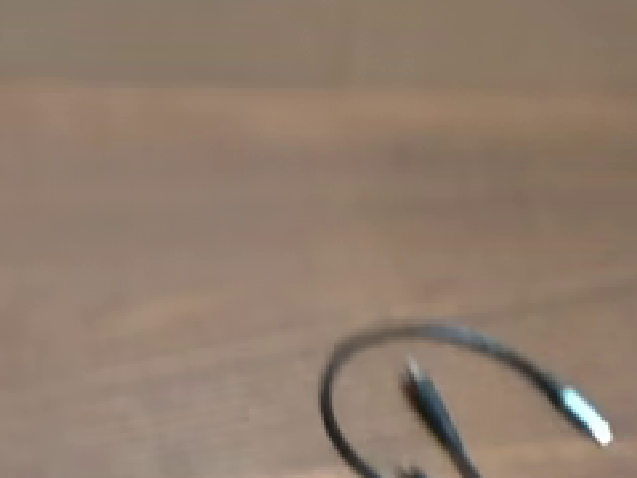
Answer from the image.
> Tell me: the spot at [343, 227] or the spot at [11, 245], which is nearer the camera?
The spot at [11, 245]
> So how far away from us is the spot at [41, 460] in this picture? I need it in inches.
About 13.9 in
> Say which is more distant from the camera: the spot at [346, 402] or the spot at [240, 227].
The spot at [240, 227]
